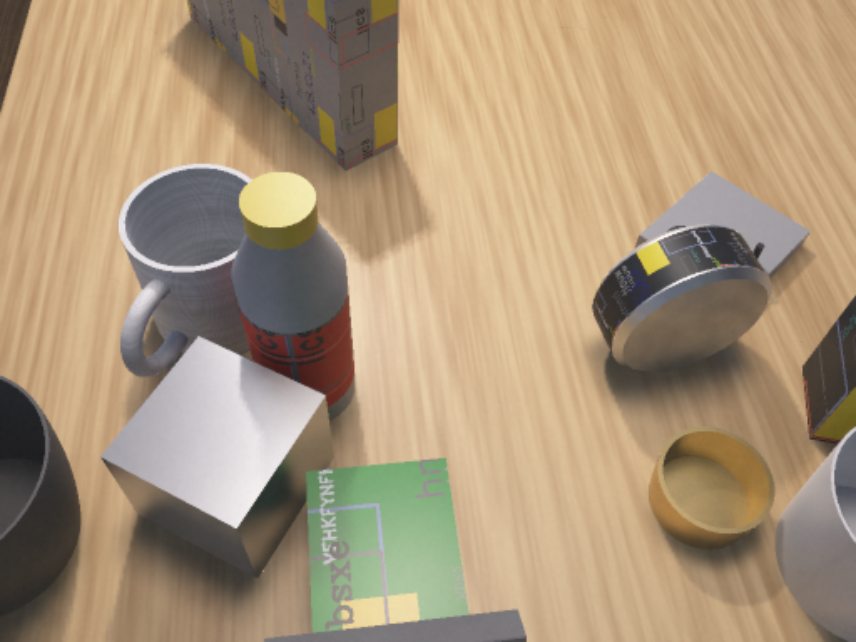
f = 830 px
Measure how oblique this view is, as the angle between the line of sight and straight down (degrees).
approx. 35°

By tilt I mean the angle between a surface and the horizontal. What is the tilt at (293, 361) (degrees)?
approx. 90°

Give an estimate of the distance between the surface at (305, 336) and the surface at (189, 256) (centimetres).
approx. 15 cm

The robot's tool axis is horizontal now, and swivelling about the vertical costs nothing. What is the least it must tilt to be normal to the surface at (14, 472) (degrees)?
approx. 90°

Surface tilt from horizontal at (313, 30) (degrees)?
approx. 90°

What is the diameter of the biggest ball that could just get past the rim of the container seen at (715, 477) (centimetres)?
approx. 5 cm

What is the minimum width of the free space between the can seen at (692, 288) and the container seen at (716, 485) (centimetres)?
approx. 4 cm

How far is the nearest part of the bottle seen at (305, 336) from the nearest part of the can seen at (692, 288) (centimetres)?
approx. 13 cm

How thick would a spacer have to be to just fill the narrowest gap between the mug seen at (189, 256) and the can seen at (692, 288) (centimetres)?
approx. 17 cm

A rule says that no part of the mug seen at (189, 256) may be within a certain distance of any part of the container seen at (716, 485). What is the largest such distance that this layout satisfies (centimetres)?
approx. 21 cm

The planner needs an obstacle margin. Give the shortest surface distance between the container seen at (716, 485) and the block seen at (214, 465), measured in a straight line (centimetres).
approx. 16 cm

